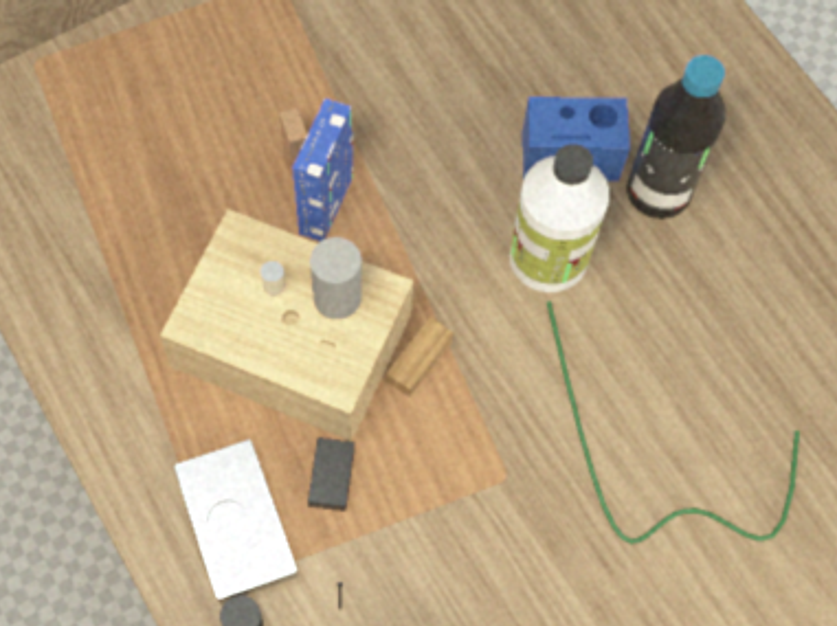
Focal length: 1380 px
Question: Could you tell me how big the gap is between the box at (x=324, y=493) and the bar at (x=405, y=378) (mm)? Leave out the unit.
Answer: 64

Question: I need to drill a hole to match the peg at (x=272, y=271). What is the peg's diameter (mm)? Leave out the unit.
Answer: 19

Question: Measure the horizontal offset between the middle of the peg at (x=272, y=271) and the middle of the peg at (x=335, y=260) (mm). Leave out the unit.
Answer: 53

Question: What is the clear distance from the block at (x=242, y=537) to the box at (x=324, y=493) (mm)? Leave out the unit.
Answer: 27

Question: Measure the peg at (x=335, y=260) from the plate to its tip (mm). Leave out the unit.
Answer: 68

